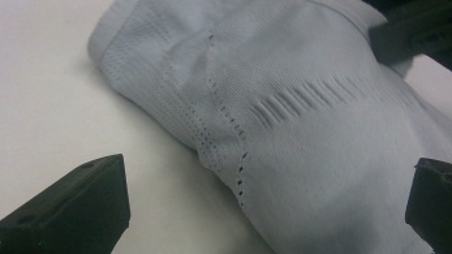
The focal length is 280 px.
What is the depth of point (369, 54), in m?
0.152
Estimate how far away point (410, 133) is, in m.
0.127
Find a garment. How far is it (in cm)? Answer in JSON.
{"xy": [330, 130], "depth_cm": 11.9}
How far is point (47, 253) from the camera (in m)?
0.058
